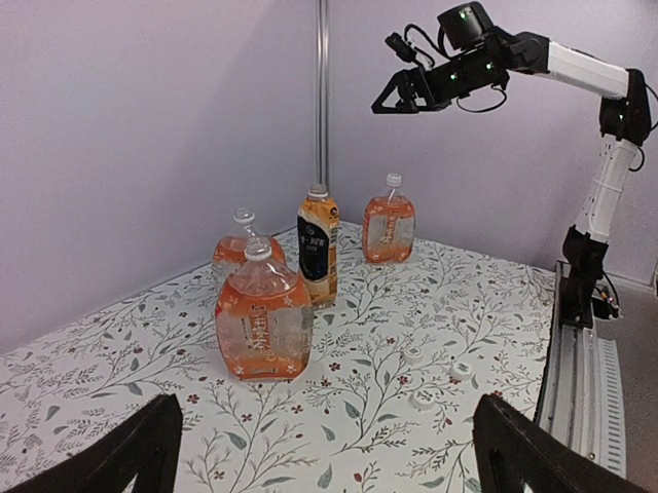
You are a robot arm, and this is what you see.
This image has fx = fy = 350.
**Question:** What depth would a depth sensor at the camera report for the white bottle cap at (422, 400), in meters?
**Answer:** Roughly 0.391 m

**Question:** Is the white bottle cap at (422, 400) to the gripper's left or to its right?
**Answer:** Right

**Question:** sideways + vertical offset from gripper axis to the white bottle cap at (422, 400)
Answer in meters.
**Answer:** Right by 0.117 m and down by 0.256 m

